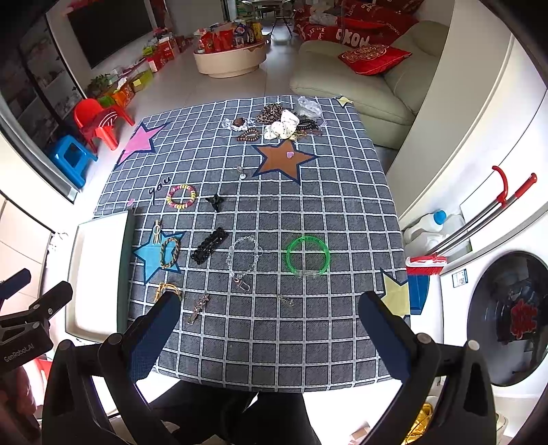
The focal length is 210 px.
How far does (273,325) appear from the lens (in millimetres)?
319

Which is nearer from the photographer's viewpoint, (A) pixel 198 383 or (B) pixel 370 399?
(A) pixel 198 383

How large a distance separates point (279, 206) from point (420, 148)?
2.140 feet

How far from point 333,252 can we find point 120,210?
50.2 cm

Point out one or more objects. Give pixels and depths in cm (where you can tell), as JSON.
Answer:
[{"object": "green bangle", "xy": [305, 272]}, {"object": "sofa", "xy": [360, 82], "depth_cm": 76.7}, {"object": "washing machine", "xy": [507, 317]}, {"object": "white tray", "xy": [96, 266], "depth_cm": 37.1}, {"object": "mop", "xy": [479, 219]}, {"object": "clear bead bracelet", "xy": [231, 257]}]

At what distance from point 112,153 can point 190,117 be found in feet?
4.745

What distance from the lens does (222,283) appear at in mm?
353

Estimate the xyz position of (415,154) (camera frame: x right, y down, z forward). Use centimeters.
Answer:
(58.4, -31.7, 64.5)

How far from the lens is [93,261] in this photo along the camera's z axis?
0.378m

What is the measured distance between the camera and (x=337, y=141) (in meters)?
0.478

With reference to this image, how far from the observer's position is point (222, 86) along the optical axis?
64.31 inches

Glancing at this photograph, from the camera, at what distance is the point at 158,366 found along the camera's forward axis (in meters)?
0.285

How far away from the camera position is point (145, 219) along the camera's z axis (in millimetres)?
417

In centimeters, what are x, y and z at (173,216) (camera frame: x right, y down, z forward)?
(-20.1, -3.8, 41.5)

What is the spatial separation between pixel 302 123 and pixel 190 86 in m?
1.973

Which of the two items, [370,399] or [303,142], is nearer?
[303,142]

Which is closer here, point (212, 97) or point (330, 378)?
point (330, 378)

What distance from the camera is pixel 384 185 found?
419 millimetres
